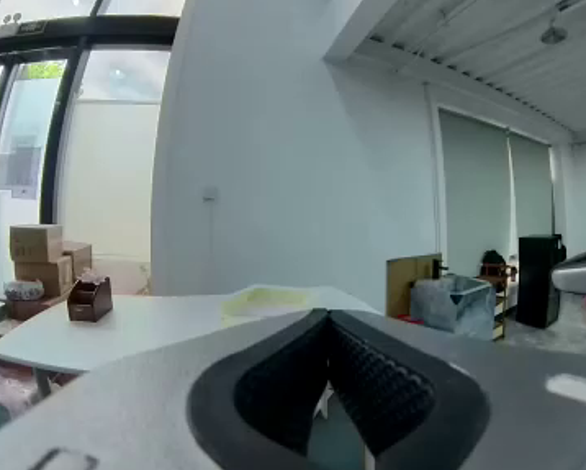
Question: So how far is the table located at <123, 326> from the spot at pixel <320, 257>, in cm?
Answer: 129.8

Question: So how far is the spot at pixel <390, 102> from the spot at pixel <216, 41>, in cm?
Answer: 151.5

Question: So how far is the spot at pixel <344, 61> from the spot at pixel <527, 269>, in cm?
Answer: 299.9

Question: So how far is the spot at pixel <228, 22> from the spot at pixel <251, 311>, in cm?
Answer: 198.9

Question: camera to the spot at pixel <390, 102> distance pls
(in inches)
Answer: 72.9

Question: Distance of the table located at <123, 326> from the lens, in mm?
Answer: 710

